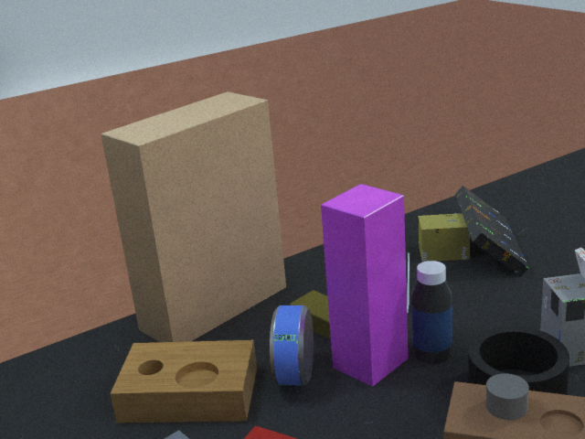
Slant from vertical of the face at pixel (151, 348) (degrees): 90°
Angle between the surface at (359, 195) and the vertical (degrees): 90°
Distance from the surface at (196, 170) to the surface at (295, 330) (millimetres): 217 mm
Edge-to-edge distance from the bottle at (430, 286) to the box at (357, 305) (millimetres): 8 mm
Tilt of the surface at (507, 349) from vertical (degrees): 0°
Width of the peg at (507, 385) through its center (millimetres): 35 mm
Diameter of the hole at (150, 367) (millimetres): 27 mm
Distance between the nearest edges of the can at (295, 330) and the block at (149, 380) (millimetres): 25 mm
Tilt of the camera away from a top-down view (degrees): 65°
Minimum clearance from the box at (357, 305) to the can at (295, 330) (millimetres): 22 mm
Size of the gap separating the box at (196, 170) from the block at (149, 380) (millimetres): 37 mm
